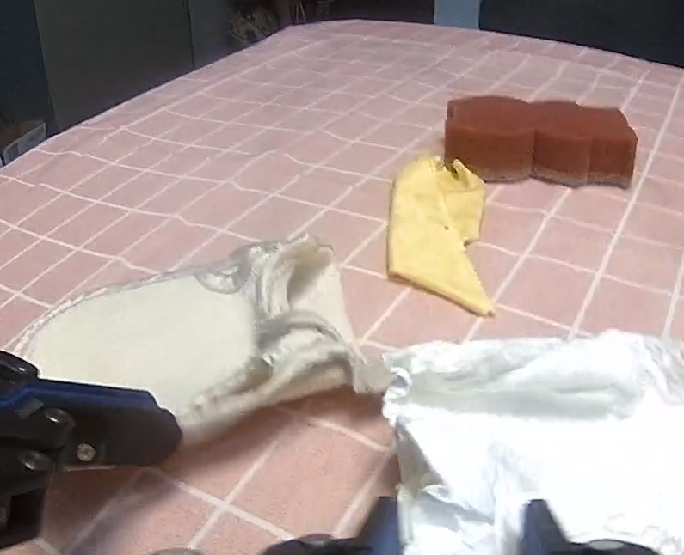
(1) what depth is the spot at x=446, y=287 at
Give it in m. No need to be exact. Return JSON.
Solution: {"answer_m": 0.30}
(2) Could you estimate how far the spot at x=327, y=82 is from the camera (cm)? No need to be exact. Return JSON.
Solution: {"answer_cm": 59}
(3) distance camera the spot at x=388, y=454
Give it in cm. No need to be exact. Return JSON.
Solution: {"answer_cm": 22}
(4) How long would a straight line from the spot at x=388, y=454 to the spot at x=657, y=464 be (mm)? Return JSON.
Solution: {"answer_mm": 103}
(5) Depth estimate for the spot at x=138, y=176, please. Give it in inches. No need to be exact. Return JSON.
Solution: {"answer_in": 17}
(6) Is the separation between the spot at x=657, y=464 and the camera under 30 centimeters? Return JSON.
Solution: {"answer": true}
